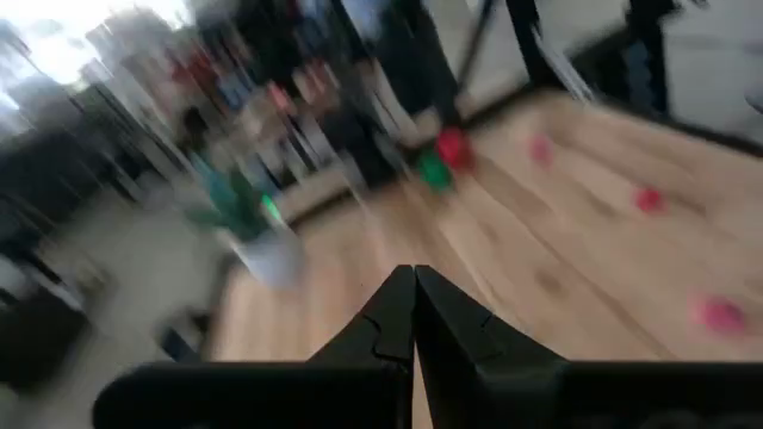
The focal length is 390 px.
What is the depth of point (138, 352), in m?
2.398
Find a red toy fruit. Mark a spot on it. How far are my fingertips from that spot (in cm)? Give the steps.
Where the fingertips would meet: at (420, 285), depth ≈ 11.0 cm
Red toy fruit: at (454, 150), depth ≈ 64.7 cm
Ahead = object depth − fingertip depth = 64.7 − 11.0 = 53.7 cm
Right of the fingertips ≈ 10.7 cm
Down from the fingertips ≈ -13.2 cm
Total distance = √(ahead² + right² + down²) = √(53.7² + 10.7² + (-13.2)²) = 56.3 cm
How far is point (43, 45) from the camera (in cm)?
342.7
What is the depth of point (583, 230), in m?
0.430
